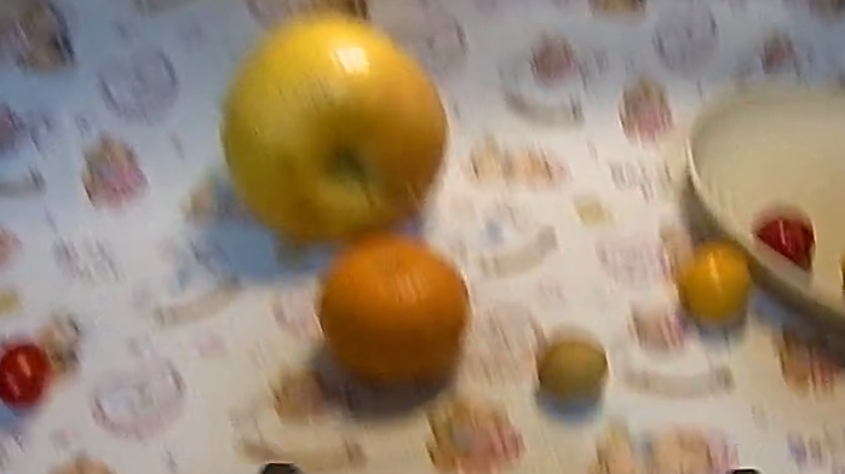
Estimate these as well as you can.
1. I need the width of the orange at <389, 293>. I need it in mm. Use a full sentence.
A grasp on the orange at <389, 293> requires a jaw opening of about 48 mm.
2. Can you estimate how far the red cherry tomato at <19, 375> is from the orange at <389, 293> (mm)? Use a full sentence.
The 3D distance between the orange at <389, 293> and the red cherry tomato at <19, 375> comes to 139 mm.
